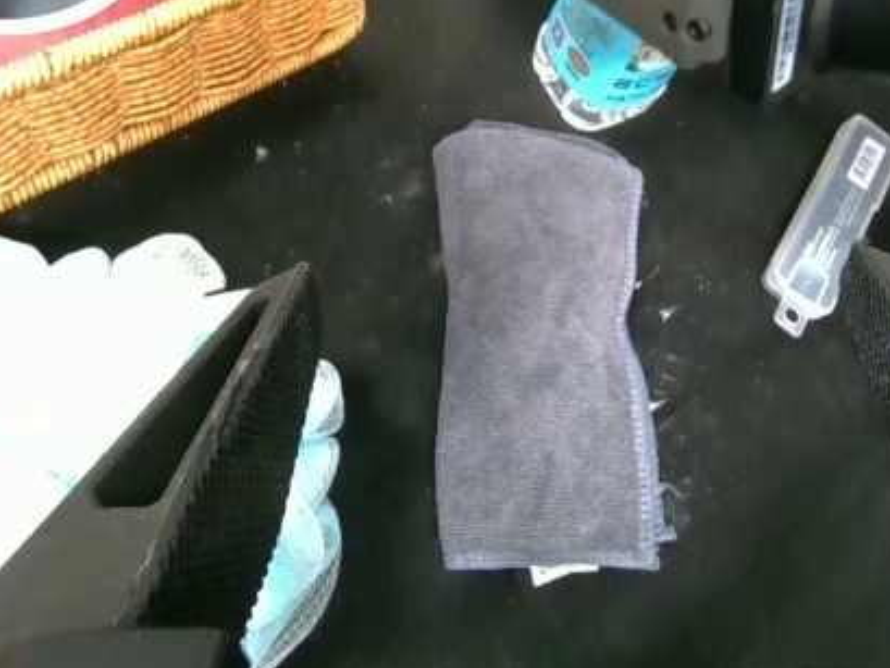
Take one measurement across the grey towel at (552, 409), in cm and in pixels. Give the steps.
Actual size: about 17.2 cm
Opposite edges: (551, 133), (554, 564)
Size in pixels = sqrt((554 - 551)^2 + (564 - 133)^2) = 431 px
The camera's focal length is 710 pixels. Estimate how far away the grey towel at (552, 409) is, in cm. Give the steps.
Depth = focal length * actual size / size in pixels = 710 * 17.2 / 431 = 28.3 cm
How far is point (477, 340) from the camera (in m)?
0.276
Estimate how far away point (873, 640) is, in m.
0.305
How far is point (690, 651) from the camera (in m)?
0.280
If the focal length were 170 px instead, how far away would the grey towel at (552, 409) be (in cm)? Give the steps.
Depth = focal length * actual size / size in pixels = 170 * 17.2 / 431 = 6.8 cm
